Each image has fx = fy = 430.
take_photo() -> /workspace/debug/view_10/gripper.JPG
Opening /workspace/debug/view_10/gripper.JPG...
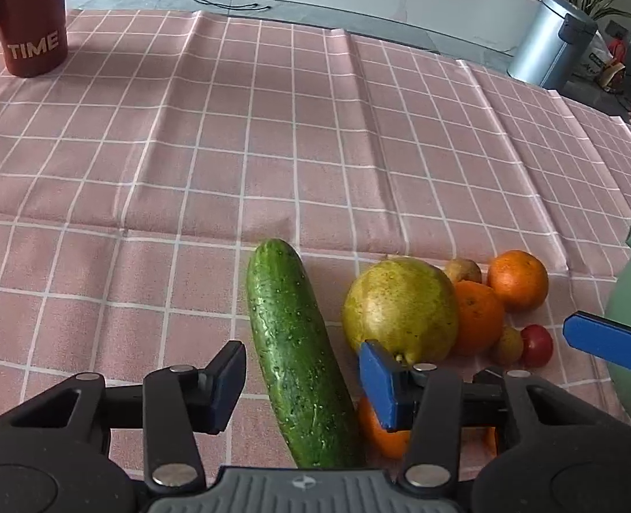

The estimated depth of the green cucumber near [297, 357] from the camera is 8 inches.
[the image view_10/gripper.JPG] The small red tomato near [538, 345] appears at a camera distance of 10 inches.
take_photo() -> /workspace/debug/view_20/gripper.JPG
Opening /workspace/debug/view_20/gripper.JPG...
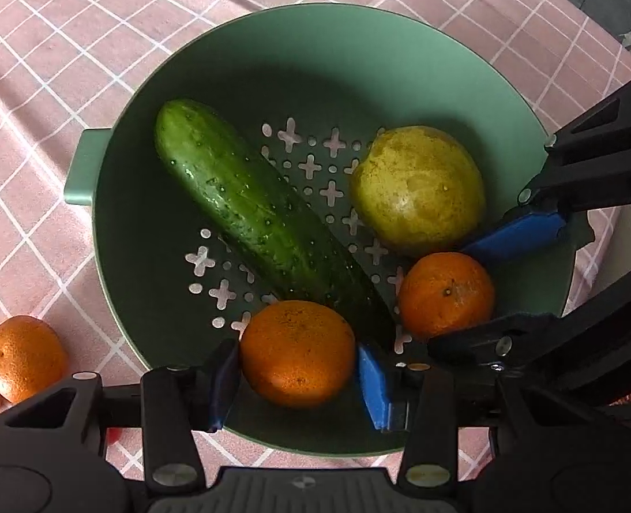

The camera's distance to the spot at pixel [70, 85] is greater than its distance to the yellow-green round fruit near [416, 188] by 3 inches.
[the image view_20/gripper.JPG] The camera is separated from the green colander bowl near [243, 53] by 7 inches.
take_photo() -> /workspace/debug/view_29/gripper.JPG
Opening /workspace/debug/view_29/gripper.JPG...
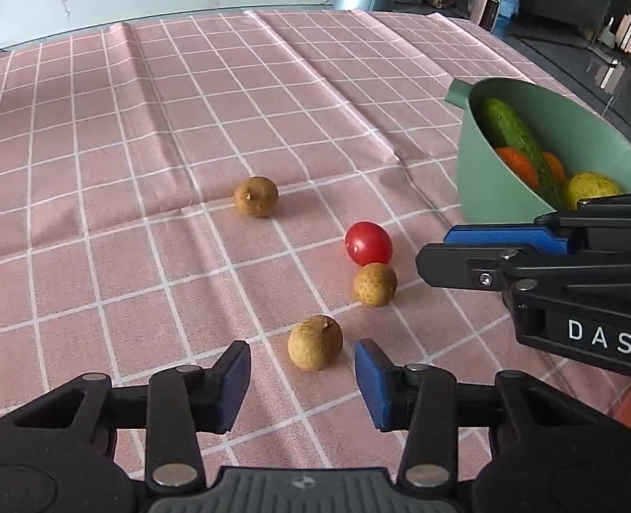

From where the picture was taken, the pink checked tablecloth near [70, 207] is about 10 inches away.
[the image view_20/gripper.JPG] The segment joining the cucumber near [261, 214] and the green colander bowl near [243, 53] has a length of 3 inches.
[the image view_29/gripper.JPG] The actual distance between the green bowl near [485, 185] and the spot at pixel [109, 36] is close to 17 inches.
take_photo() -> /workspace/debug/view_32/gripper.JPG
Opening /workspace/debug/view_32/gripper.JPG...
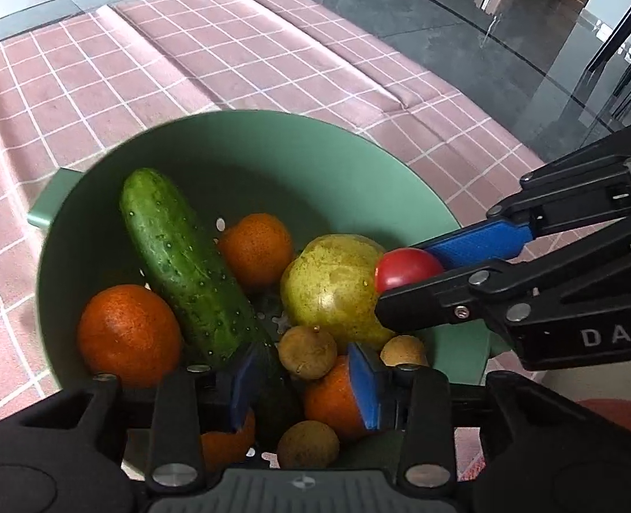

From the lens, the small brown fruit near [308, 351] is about 7 inches away.
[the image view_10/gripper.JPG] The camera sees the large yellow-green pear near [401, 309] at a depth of 8 inches.
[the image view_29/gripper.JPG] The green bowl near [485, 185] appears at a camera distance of 9 inches.
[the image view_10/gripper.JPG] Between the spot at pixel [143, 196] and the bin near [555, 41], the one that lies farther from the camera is the bin near [555, 41].
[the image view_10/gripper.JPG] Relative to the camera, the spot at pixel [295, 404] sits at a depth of 8 inches.
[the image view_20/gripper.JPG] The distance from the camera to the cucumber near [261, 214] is 7 inches.
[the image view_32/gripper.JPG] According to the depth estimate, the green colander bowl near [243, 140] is 9 inches from the camera.
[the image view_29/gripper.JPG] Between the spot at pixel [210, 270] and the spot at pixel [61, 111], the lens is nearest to the spot at pixel [210, 270].
